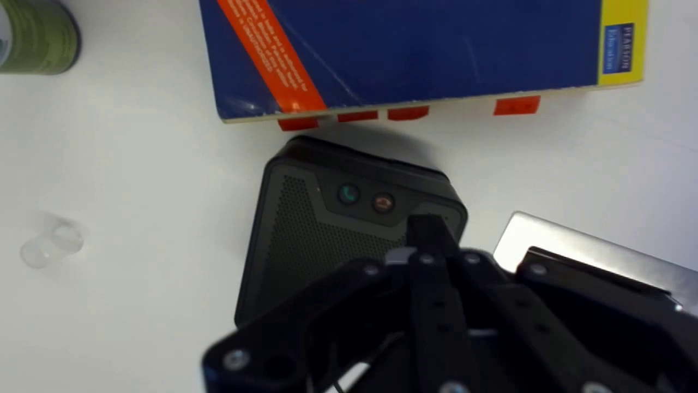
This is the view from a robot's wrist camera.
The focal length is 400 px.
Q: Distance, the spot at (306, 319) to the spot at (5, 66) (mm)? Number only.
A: 247
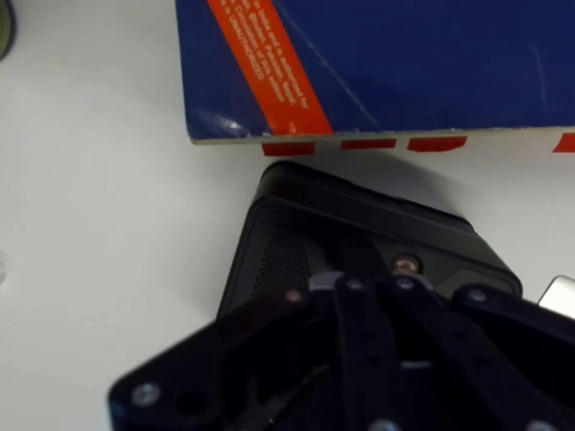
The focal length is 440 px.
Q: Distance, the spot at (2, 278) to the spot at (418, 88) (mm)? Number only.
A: 269
